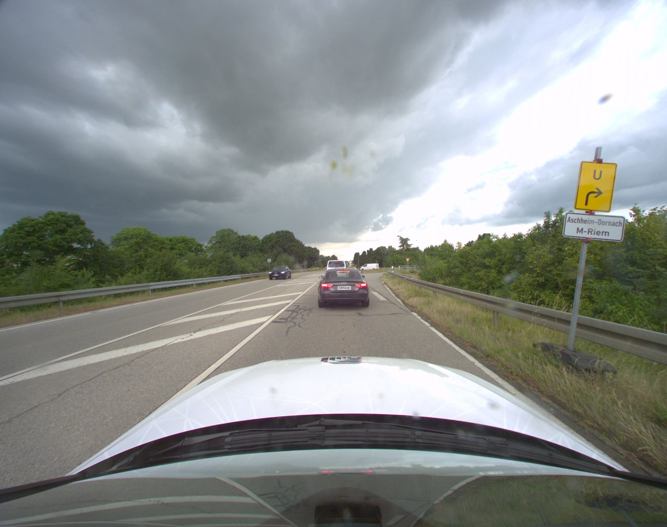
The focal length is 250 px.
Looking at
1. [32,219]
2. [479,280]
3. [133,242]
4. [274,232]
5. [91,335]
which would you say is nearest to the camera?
[91,335]

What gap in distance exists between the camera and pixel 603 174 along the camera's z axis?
3250 mm

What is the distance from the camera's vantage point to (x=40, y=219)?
1180 inches

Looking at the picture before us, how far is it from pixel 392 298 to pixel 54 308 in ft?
40.7

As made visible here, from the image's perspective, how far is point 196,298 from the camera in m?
12.1

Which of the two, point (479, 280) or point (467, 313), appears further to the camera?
point (479, 280)

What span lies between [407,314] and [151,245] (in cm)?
4810

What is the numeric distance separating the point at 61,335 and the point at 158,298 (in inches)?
271

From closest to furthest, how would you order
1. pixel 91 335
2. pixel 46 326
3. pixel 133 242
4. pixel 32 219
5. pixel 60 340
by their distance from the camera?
pixel 60 340, pixel 91 335, pixel 46 326, pixel 32 219, pixel 133 242

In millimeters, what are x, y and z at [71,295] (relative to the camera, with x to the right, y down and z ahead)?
(-9481, 1159, 8883)

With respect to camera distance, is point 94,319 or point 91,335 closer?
point 91,335

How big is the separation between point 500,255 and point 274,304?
21.9 metres

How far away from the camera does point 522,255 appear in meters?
20.1

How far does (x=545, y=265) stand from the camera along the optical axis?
1581cm

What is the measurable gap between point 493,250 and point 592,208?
23.3 metres

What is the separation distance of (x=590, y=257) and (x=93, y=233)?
154ft

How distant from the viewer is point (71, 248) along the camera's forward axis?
3209 cm

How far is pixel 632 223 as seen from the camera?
13.2 m

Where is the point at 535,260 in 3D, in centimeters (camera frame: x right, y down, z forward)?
(1287, -10, 1630)

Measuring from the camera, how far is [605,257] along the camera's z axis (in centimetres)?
1218

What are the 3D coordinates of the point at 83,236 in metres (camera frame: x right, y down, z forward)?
(-30.36, -3.04, 29.72)

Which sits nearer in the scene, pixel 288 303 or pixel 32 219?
pixel 288 303

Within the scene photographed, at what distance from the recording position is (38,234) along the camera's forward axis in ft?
89.5
